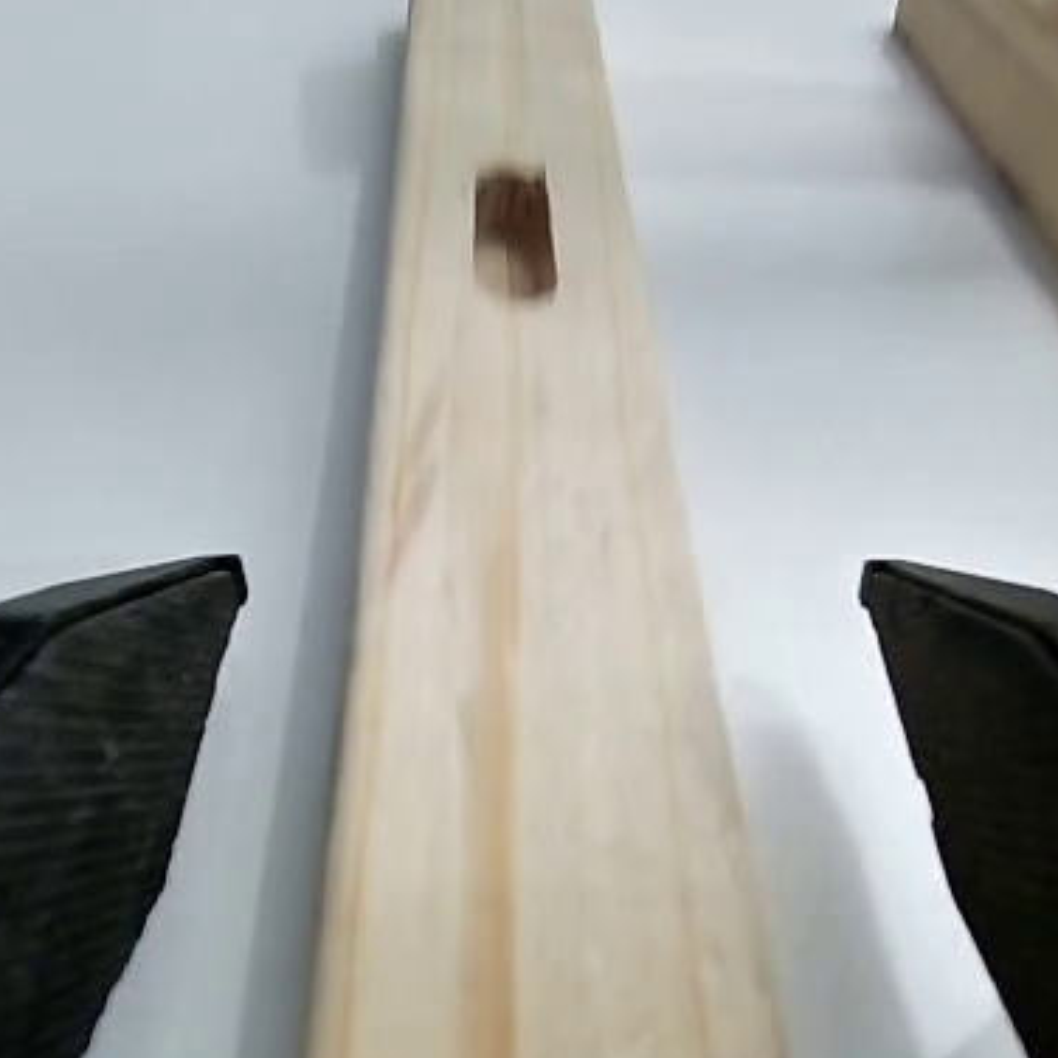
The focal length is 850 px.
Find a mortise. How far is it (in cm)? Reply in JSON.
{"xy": [513, 226], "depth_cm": 12.9}
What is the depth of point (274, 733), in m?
0.098
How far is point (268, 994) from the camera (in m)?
0.083
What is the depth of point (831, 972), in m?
0.086
